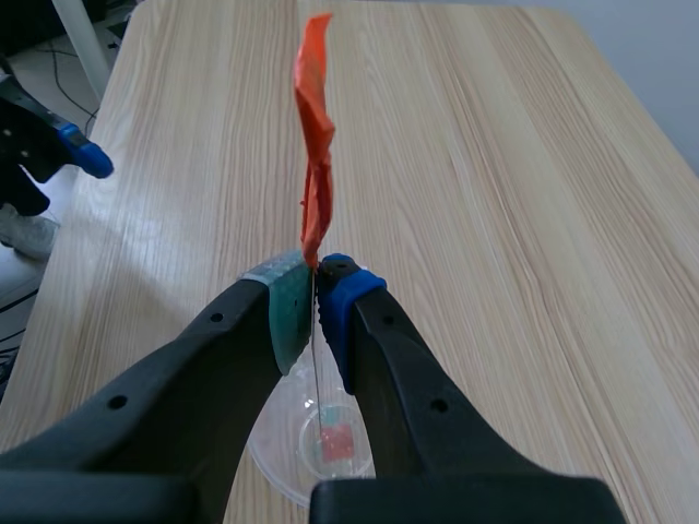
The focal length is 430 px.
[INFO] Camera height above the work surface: 11.3 in
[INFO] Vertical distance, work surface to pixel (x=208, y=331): 8.3 in
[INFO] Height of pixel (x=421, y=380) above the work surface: 8.6 in
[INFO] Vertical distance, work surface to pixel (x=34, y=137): 4.3 in
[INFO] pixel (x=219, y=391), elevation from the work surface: 8.1 in
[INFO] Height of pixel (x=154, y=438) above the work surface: 8.7 in
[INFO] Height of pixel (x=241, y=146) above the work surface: 0.0 in
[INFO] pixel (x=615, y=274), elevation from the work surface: 0.0 in
